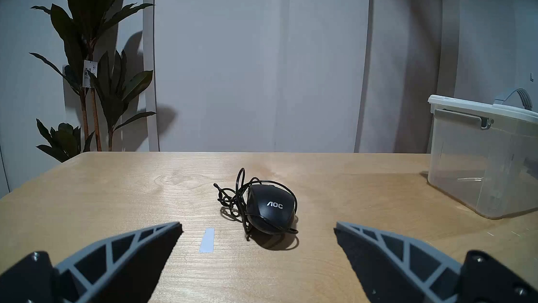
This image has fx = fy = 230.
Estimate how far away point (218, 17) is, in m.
1.364
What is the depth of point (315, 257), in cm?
23.0
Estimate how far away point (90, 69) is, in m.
0.986
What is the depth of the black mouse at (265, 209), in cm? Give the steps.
Actual size ≈ 5.3 cm
Endpoints: (245, 209), (295, 209)
Size in pixels = 295 - 245 = 50 px
Distance = focal length × actual size / size in pixels = 230 × 5.3 / 50 = 24.4 cm
